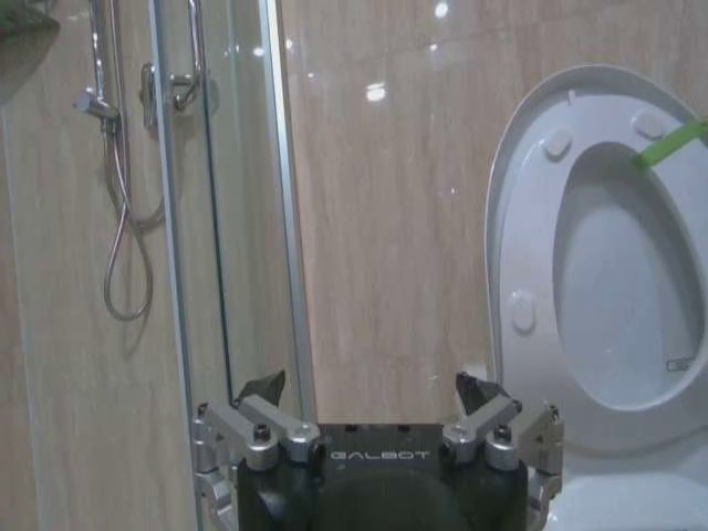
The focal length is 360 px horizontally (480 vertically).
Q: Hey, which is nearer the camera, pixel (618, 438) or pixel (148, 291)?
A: pixel (618, 438)
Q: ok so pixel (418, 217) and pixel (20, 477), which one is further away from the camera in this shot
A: pixel (20, 477)
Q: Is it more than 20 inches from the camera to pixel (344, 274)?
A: yes
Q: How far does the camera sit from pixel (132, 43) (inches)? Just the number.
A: 41.5
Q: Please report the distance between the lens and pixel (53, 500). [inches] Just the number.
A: 41.9
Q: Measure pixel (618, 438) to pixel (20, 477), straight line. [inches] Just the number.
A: 59.5
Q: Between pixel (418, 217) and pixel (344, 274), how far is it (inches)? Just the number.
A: 8.8
